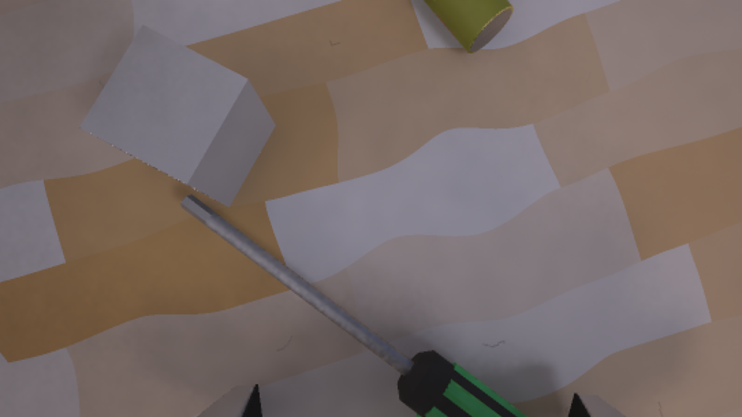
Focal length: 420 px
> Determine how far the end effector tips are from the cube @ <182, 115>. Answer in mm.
104 millimeters
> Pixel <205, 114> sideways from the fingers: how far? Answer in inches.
left 2.2 inches
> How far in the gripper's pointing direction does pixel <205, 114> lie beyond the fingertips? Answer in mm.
16 millimeters
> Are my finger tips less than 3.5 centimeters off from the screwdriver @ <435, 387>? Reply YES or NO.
YES
